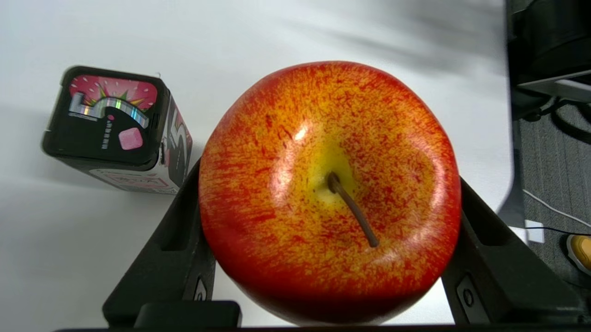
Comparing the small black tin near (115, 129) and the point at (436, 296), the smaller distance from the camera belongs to the small black tin near (115, 129).
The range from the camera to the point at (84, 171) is 5.5 inches.
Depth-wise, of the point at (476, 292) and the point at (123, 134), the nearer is the point at (476, 292).
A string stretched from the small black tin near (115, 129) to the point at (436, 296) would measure 8.7 inches.
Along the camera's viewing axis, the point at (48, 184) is 7.4 inches out.
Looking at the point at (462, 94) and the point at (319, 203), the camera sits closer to the point at (319, 203).
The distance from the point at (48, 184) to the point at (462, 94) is 12.5 inches.
